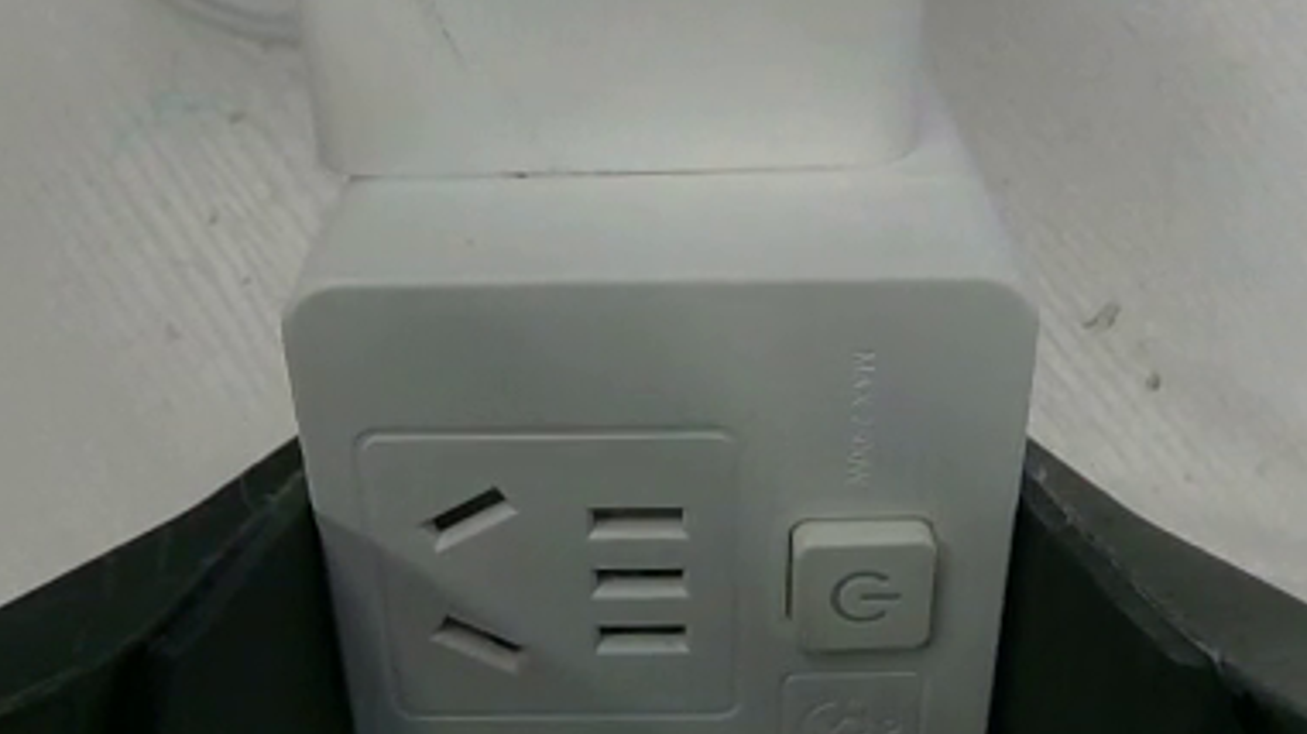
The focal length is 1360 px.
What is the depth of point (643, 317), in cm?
10.3
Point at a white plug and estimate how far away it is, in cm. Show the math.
Location: (667, 444)
Edges: (325, 529), (1020, 454)
Size in pixels = √((1020 − 325)² + (529 − 454)²) = 699 px
Physical size ≈ 5.7 cm
Depth = focal length × physical size ÷ size in pixels = 1360 × 5.7 ÷ 699 = 11.1 cm
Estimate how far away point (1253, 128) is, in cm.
25.2
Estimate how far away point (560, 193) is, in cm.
11.2
